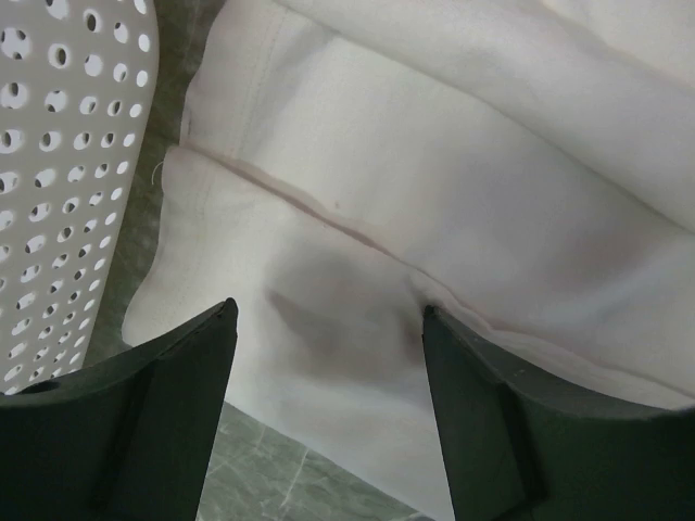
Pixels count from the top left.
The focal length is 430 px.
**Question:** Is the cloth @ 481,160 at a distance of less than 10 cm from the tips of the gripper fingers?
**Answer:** Yes.

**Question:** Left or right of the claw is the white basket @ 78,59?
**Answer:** Left.

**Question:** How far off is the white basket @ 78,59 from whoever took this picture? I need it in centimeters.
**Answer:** 12 cm.

